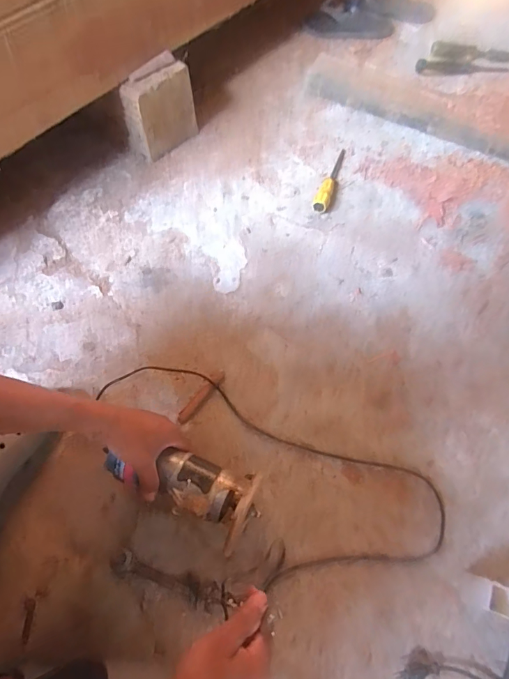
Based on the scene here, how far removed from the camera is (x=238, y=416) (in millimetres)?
621

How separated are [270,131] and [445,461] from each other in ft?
2.631

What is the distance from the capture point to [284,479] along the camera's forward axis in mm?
567

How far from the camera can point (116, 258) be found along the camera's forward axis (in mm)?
782

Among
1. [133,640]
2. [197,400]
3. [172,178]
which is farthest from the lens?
[172,178]

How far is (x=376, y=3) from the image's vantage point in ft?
3.863

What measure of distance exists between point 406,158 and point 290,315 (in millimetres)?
490

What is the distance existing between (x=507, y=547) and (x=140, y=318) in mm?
659

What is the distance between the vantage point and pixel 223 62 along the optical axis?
1122mm

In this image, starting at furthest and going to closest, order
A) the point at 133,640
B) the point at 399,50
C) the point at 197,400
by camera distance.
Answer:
the point at 399,50 > the point at 197,400 > the point at 133,640

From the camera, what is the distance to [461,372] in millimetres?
637

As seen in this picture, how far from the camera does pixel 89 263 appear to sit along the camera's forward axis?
2.552 ft

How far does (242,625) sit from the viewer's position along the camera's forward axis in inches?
13.91

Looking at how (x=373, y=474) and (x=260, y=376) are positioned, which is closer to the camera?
(x=373, y=474)

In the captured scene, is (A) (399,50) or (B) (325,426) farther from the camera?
(A) (399,50)

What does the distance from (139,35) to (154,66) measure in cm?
5.4

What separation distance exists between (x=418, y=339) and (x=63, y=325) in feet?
2.081

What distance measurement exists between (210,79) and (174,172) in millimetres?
436

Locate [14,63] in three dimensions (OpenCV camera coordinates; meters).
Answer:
(-0.389, -0.444, 0.643)

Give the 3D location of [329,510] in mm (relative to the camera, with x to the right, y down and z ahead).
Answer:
(106, 244, 544)

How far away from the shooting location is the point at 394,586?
489 mm

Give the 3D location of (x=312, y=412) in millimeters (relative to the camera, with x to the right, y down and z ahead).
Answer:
(92, 117, 613)

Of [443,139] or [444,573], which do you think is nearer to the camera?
[444,573]
